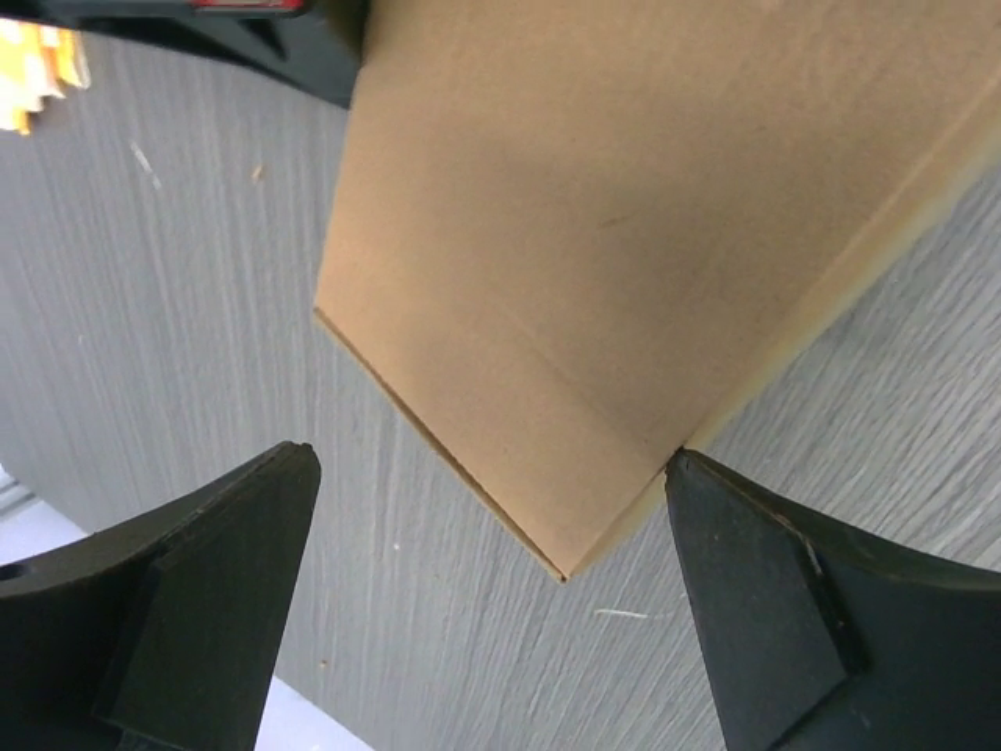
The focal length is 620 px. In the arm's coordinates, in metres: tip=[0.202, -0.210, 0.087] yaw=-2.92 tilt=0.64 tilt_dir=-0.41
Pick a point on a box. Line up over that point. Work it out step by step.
Box: pixel (606, 207)
Where the gripper would land: (539, 403)
Gap right in the picture: about 0.014 m
Gap up in the picture: about 0.055 m
Picture right, in the arm's axes = (cos(yaw), sin(yaw)) = (cos(-2.92), sin(-2.92)) = (-0.976, -0.220)
Picture up, in the arm's axes = (-sin(yaw), cos(yaw)) = (0.220, -0.976)
Move = gap right * picture right + gap up * picture up = 0.014 * (-0.976, -0.220) + 0.055 * (0.220, -0.976) = (-0.002, -0.057) m
Target = tip + move = (0.202, -0.210) + (-0.002, -0.057) = (0.200, -0.267) m
Distance to move = sqrt((-0.002)^2 + (-0.057)^2) = 0.057 m
Lined up before the move (within 0.02 m)? 0.057 >= 0.02, so no
